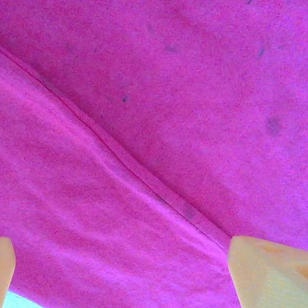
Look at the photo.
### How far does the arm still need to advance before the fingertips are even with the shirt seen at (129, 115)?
2.5 in.

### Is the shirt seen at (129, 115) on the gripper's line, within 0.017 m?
No.

